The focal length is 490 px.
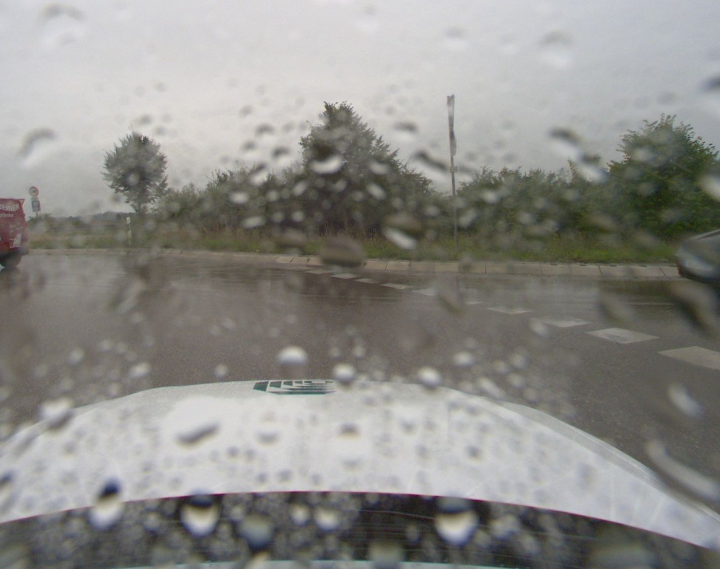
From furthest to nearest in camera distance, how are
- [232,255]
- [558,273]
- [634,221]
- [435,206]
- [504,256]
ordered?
[435,206]
[634,221]
[232,255]
[504,256]
[558,273]

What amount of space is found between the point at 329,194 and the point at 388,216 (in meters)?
2.49

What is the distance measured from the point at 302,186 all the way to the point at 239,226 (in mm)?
4630

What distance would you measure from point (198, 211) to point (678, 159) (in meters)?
18.8

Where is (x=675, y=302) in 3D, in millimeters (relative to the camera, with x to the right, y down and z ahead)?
(4106, 158, 7324)

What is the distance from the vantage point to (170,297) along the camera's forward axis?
304 inches

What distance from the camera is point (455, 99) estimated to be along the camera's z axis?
1127 centimetres

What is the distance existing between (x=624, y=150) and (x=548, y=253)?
8834 mm

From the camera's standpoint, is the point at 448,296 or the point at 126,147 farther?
the point at 126,147

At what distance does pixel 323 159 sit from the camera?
17634mm

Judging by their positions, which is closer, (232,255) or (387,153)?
(232,255)

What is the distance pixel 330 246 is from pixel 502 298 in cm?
658

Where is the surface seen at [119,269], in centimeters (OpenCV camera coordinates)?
(-865, -43, 1661)

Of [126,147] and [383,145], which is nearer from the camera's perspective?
[383,145]

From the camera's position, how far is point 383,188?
1785 cm

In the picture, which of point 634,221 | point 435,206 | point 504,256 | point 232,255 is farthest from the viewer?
point 435,206

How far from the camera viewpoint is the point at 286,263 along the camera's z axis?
39.0ft

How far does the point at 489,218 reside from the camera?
1841 cm

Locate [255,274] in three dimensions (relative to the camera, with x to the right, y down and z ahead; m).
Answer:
(-4.44, -0.39, 20.34)

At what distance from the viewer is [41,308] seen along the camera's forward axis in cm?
703

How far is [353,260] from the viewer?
1143cm

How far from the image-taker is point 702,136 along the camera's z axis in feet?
54.7

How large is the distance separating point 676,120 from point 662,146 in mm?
1409
